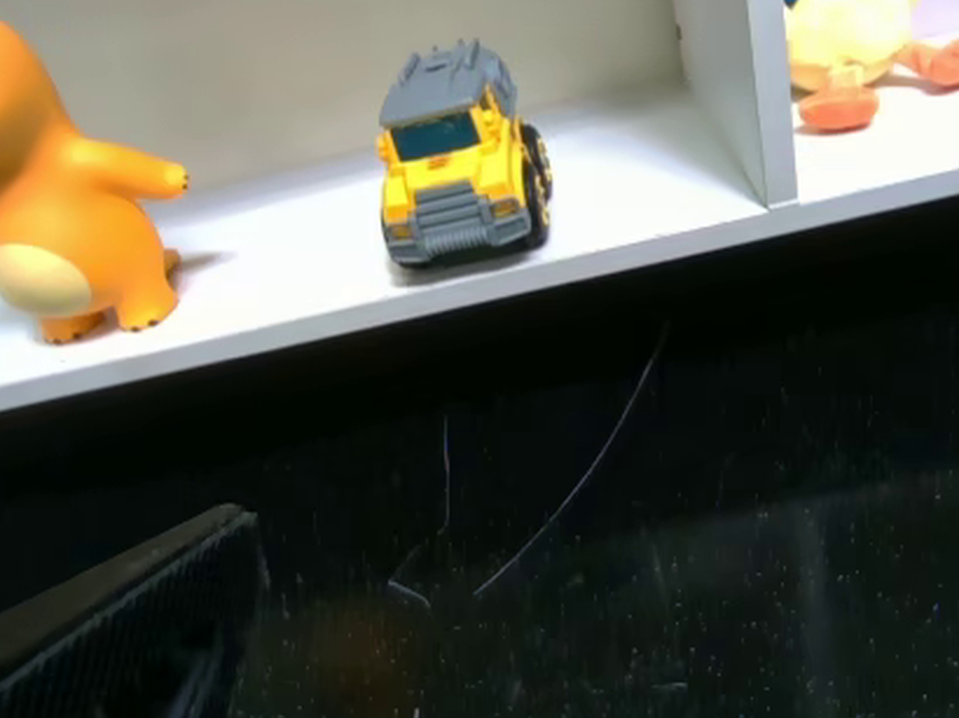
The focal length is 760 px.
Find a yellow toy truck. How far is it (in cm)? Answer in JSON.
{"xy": [466, 190], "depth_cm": 28.1}
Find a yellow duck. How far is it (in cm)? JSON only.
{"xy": [852, 40], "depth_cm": 33.7}
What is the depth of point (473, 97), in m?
0.288
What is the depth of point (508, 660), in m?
0.262
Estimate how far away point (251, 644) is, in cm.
29.2
